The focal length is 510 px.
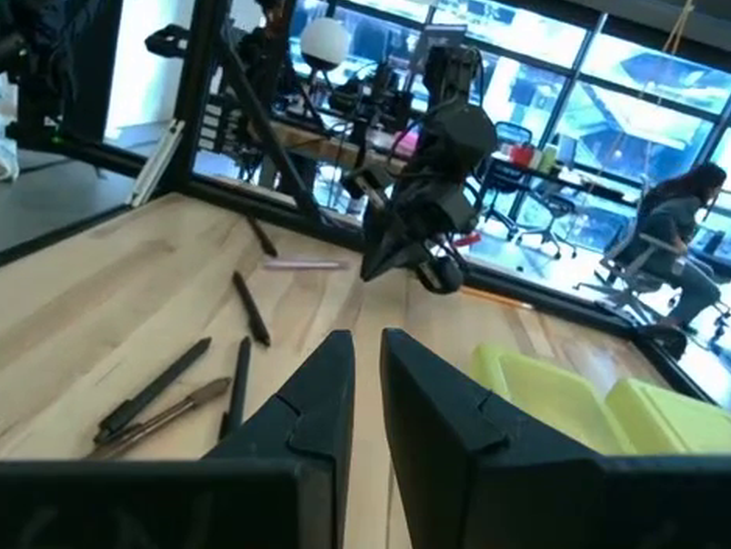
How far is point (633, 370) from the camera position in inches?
27.19

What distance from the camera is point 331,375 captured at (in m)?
0.081

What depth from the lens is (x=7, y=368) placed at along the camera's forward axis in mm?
338

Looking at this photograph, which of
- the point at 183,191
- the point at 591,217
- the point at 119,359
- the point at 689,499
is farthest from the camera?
the point at 591,217

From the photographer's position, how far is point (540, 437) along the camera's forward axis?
0.214ft

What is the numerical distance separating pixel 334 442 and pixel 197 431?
0.312 metres

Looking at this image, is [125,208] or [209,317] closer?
[209,317]

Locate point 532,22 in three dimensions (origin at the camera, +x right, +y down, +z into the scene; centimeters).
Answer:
(138.6, -210.6, 431.5)

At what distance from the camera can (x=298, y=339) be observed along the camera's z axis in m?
0.483

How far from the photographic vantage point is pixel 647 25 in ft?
13.923

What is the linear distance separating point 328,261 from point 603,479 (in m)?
0.654

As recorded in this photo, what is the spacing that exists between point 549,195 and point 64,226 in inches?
164.98

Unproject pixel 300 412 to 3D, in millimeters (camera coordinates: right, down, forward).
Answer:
(-9, 19, 69)

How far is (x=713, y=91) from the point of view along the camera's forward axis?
4318 mm

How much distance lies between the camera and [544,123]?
4.531 metres

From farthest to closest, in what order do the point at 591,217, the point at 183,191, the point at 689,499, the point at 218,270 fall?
the point at 591,217 → the point at 183,191 → the point at 218,270 → the point at 689,499

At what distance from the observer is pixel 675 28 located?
165.78 inches

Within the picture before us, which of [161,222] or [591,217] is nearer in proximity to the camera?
[161,222]

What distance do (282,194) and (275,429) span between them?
76.2 cm

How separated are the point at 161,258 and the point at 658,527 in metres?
0.577

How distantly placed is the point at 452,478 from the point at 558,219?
4.526 meters

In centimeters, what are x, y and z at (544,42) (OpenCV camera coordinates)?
(149.8, -194.8, 434.9)
